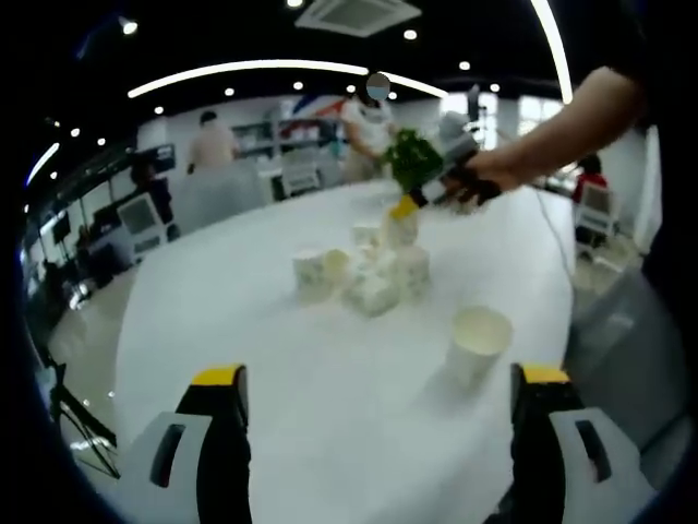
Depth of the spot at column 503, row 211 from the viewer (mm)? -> 852 mm.
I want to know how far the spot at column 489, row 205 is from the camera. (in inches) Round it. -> 36 in.
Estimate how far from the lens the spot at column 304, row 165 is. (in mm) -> 2680 mm.
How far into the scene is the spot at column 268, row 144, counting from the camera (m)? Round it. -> 4.20 m.
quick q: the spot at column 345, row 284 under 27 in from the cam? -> Yes.
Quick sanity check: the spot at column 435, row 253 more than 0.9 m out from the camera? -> No.
